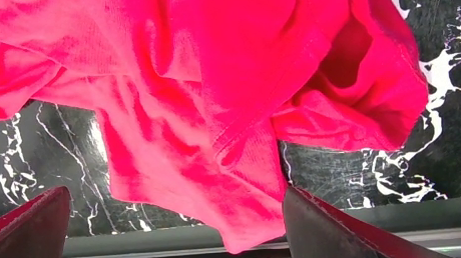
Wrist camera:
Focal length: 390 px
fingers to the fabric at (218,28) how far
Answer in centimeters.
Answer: 10.6
